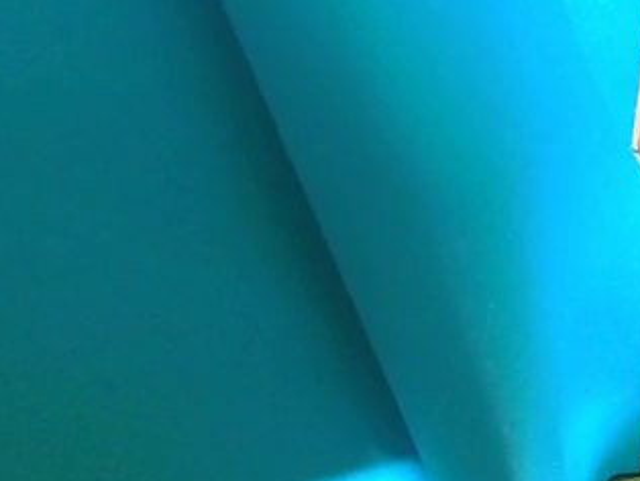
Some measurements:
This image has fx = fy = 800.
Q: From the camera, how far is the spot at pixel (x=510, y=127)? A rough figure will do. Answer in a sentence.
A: Its depth is about 86 mm.
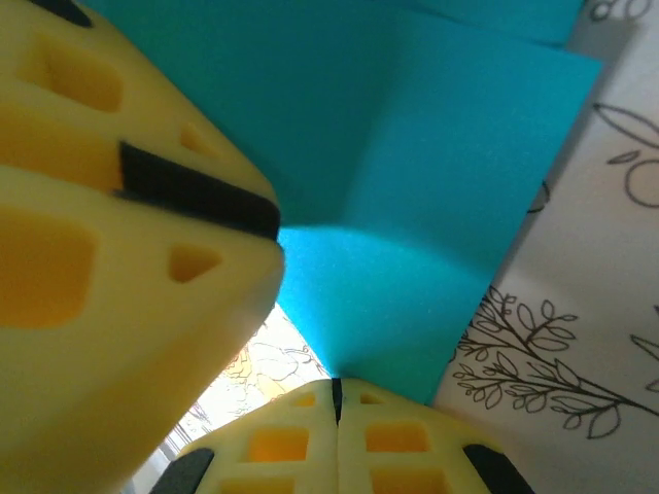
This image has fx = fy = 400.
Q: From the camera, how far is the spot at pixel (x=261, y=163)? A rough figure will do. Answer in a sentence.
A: Its depth is about 68 mm.
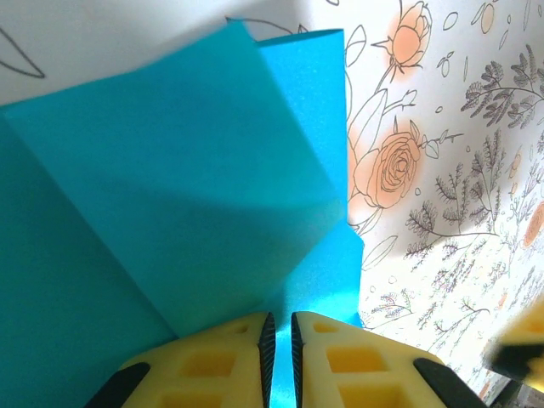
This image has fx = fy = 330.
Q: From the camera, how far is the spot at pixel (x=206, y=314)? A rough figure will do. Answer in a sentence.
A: Its depth is about 75 mm.
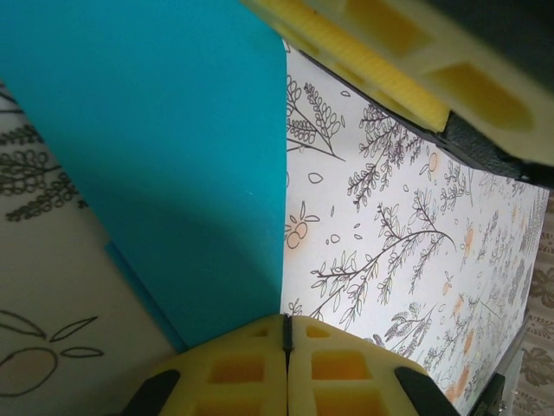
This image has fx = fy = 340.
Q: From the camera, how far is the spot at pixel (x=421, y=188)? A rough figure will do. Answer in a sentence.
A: Its depth is about 154 mm.
